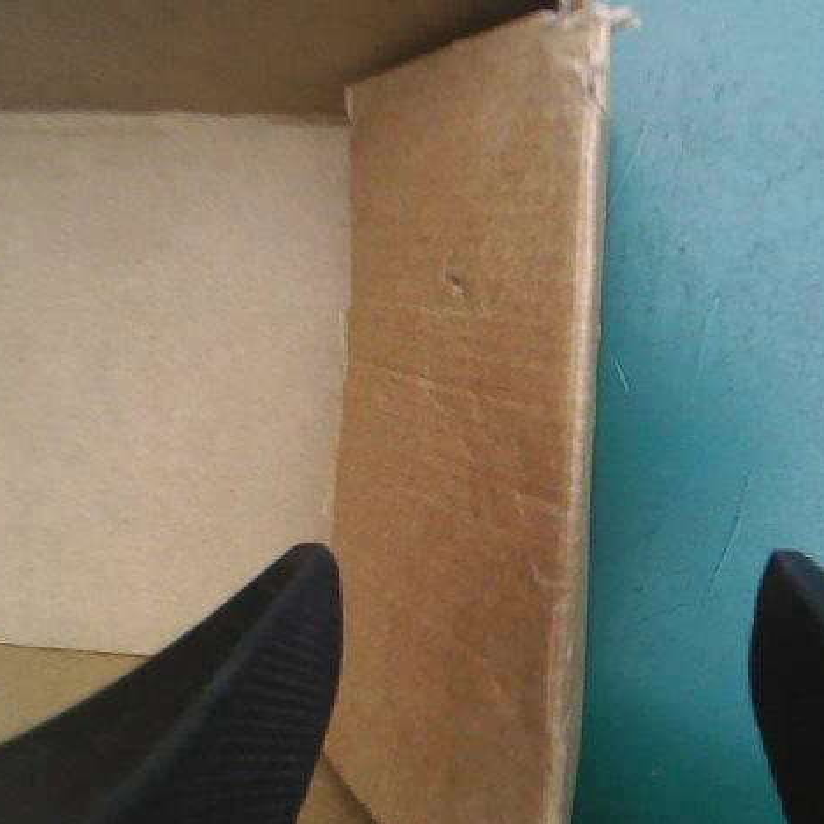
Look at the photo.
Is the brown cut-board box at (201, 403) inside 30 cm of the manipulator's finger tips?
yes

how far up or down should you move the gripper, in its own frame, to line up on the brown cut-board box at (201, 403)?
down by 3.2 cm

